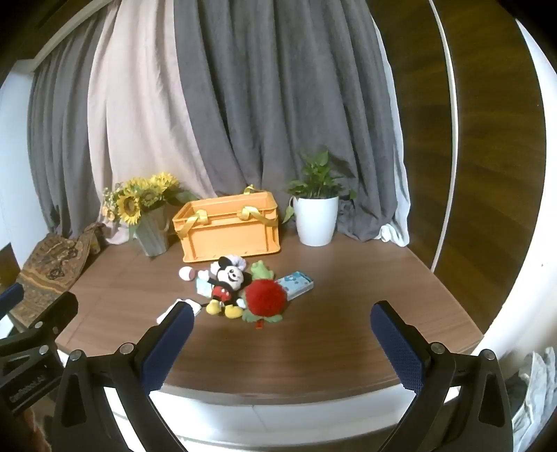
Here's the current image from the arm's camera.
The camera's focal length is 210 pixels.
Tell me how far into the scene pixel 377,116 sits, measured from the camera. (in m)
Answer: 0.489 meters from the camera.
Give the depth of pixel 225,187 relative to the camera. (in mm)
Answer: Pixel 225,187 sits about 781 millimeters away.
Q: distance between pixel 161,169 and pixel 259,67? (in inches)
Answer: 19.8 inches or so.
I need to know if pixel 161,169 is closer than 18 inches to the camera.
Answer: No
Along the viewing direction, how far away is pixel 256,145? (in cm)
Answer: I'd say 68.3 centimeters.
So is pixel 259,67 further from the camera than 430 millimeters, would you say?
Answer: Yes
